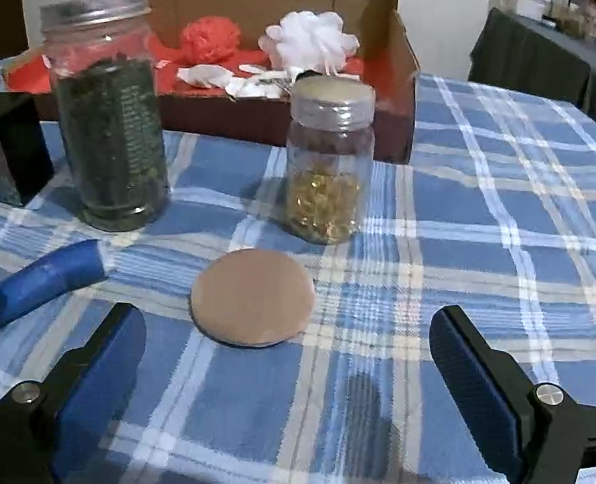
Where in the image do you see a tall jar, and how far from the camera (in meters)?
[110,111], 0.169 meters

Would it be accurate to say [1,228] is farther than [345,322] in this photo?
Yes

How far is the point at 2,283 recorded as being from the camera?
15.6 centimetres

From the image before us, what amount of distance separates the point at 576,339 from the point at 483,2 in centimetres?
130.0

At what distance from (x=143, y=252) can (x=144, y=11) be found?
121mm

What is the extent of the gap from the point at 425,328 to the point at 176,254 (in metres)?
0.126

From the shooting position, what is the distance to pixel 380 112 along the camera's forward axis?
248 millimetres

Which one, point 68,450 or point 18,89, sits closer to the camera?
point 68,450

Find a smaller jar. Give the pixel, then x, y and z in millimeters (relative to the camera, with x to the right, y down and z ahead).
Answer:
(331,163), at (16, -36, 183)

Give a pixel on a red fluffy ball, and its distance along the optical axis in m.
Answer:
(212, 36), 0.399 m

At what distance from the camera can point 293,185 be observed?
199 mm

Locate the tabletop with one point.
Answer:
(516, 202)

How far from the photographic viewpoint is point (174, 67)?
0.423 meters

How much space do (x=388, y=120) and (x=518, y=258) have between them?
0.401 ft

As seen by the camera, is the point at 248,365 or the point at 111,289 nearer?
the point at 248,365

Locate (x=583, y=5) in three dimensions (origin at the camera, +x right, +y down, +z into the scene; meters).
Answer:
(0.844, -0.652, 0.792)

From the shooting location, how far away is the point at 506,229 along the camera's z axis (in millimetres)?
223

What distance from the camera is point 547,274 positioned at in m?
0.193

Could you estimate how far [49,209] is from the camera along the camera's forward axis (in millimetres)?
221

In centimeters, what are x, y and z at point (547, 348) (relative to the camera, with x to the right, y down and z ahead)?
(11.8, 5.3, 15.9)

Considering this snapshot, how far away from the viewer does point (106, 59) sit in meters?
0.154

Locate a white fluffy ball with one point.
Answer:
(313, 41)
